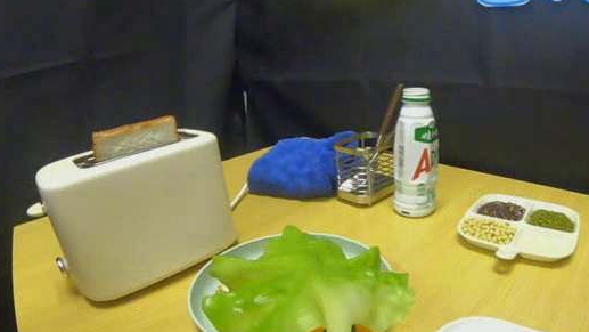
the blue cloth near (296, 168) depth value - 64.9 cm
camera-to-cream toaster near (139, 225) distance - 38.2 cm
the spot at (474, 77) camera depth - 64.8 cm
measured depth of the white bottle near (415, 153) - 48.8 cm
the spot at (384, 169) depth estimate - 60.1 cm
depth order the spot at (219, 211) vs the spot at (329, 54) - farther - the spot at (329, 54)
